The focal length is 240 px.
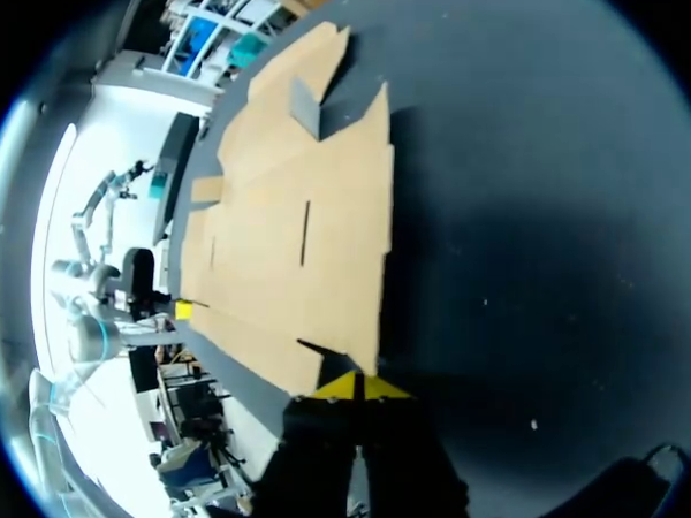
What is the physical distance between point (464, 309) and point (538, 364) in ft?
0.130

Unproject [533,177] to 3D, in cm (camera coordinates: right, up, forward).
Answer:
(7.6, 3.6, 7.3)

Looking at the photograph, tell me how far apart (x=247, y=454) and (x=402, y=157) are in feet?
9.453

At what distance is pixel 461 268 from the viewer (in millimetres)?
91

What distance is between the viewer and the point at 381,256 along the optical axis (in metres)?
0.086

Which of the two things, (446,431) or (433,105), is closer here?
(446,431)

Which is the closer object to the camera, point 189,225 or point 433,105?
point 433,105

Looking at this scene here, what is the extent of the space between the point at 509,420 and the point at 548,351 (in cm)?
3.3

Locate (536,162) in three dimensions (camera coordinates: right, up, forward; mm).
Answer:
(78, 43, 72)

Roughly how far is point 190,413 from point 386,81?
301.7 cm

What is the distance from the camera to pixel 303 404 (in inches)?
2.61

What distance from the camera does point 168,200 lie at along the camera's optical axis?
103.1 centimetres

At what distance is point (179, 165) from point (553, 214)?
1.499 m

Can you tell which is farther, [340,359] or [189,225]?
[189,225]

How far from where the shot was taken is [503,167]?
82 millimetres

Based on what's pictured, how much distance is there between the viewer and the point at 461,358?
0.278 ft

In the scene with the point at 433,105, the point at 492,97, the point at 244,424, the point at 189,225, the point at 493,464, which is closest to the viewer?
the point at 493,464

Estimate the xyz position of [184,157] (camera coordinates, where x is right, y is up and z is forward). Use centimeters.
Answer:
(-91.6, 60.2, 106.5)

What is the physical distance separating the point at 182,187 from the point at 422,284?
788 mm

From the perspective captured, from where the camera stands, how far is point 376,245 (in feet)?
0.297

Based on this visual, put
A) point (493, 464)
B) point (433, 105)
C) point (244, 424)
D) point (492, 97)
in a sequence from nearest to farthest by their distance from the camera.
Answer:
1. point (493, 464)
2. point (492, 97)
3. point (433, 105)
4. point (244, 424)

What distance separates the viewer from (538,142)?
0.070 m

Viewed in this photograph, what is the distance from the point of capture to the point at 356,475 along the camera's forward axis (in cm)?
10.8
